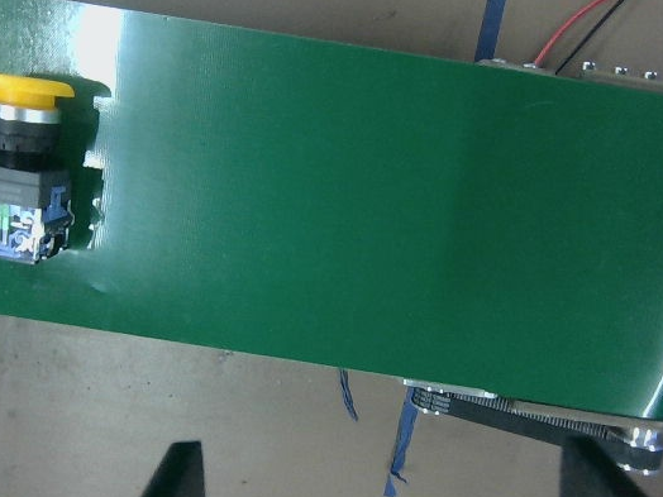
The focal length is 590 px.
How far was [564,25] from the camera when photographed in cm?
32.3

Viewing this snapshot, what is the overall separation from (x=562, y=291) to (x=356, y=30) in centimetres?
17.9

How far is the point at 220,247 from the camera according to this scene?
28.0cm

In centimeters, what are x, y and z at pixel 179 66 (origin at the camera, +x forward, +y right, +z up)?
(26.8, -7.0, 8.3)

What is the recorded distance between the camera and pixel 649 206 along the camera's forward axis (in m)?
0.271

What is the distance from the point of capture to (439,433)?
364 millimetres

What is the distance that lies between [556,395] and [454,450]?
104mm

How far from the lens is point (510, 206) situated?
272mm

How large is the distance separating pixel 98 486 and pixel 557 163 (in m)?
0.334

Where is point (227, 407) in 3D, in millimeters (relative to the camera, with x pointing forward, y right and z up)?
(366, -65, -99)

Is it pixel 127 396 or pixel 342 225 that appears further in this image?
pixel 127 396

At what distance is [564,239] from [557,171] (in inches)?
1.26

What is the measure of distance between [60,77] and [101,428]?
21.6cm

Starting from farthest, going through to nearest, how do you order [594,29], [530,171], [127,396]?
1. [127,396]
2. [594,29]
3. [530,171]

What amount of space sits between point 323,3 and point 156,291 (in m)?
0.182

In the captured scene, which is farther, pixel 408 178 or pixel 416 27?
pixel 416 27

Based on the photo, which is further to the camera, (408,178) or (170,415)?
(170,415)

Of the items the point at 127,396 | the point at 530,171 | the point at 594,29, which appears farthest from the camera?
the point at 127,396

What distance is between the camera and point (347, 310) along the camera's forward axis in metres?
0.282

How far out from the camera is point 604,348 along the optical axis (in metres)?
0.280

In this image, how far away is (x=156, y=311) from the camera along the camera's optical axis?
11.20 inches

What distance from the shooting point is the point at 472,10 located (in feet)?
1.064

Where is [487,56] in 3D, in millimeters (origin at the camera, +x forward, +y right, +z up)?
(328, 88, 108)
